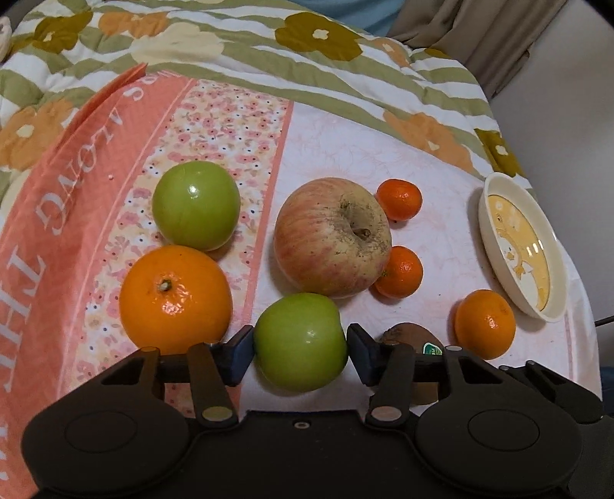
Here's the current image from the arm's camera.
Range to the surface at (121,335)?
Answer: It's roughly 14.5 centimeters from the lens.
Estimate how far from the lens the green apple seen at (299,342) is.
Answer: 12.4 centimeters.
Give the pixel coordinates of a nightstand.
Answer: I don't see the nightstand anywhere in the frame.
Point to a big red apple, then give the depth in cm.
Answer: (332,238), 14.0 centimeters
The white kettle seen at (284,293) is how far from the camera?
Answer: I don't see any white kettle in this image.
